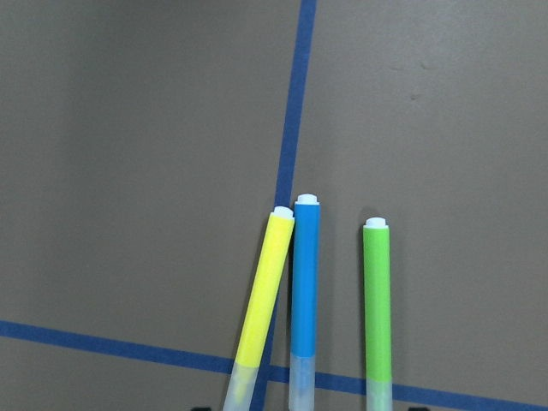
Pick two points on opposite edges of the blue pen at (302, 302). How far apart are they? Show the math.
Real span ≈ 1.5 cm
Endpoints: (291, 302), (316, 303)
Span in pixels = √((316 − 291)² + (303 − 302)²) = 25 px
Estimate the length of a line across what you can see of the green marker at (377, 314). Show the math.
Real span ≈ 1.5 cm
Endpoints: (364, 314), (391, 314)
Span in pixels = 391 − 364 = 27 px
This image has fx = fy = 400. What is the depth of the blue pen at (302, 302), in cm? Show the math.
Distance from the camera = focal length × real span / span in pixels = 400 × 1.5 / 25 = 24.0 cm
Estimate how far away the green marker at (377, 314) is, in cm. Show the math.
Distance from the camera = focal length × real span / span in pixels = 400 × 1.5 / 27 = 22.2 cm
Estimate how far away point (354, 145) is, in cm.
24.2
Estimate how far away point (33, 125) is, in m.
0.244
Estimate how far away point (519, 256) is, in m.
0.239
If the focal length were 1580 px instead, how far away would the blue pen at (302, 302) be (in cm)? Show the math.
Distance from the camera = focal length × real span / span in pixels = 1580 × 1.5 / 25 = 94.8 cm
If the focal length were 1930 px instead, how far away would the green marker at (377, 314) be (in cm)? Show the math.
Distance from the camera = focal length × real span / span in pixels = 1930 × 1.5 / 27 = 107.2 cm
